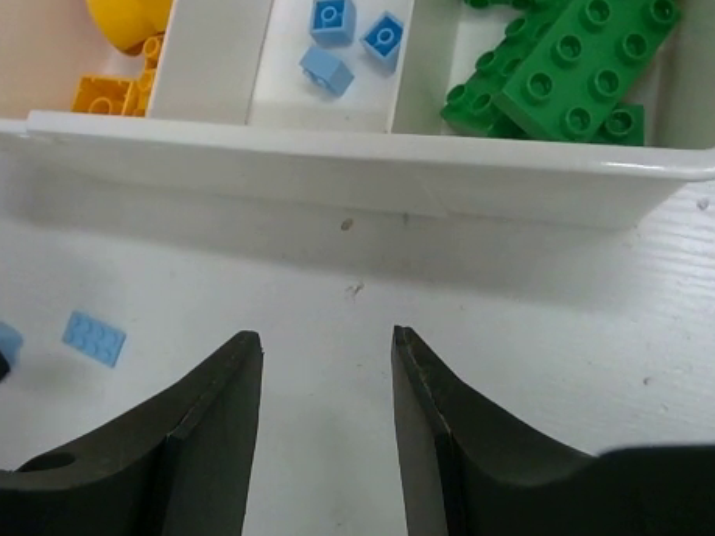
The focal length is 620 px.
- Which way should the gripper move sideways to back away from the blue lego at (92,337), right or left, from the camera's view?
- right
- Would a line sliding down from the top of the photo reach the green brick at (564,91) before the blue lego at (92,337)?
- yes
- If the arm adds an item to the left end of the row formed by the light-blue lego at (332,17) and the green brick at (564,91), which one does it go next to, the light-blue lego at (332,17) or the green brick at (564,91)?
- the light-blue lego
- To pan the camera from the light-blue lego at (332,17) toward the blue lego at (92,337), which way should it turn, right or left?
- left
